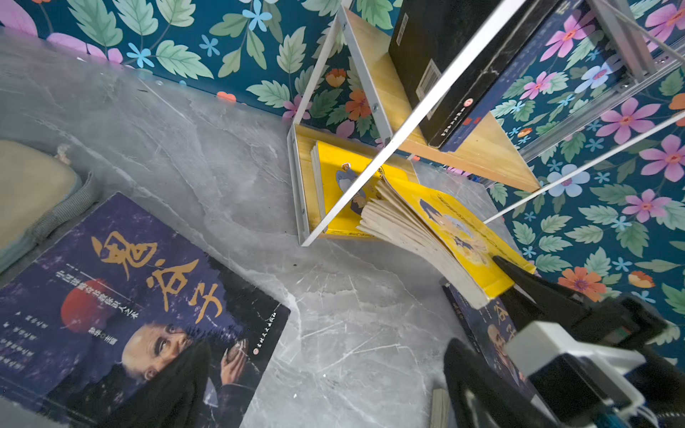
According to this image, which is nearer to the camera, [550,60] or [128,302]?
[128,302]

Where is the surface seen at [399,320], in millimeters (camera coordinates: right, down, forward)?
(110, 151, 372)

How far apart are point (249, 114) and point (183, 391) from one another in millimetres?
431

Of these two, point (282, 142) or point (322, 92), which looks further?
point (322, 92)

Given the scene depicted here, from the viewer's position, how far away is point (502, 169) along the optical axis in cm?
29.2

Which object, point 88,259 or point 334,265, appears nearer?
point 88,259

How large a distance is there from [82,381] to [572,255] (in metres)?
0.98

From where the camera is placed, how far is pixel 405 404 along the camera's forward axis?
0.31 m

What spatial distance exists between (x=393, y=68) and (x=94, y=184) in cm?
33.3

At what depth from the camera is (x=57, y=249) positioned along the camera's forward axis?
0.656 ft

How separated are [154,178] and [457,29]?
0.34m

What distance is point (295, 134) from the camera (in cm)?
40.1

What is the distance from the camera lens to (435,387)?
347mm

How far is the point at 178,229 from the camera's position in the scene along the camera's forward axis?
0.919 feet

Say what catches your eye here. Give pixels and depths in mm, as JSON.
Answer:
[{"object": "portrait book", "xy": [129, 296], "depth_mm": 215}]

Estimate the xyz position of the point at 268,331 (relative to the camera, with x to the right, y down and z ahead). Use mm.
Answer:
(-65, 116, 259)

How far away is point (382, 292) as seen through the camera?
1.250 feet

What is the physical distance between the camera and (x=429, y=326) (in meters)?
0.40
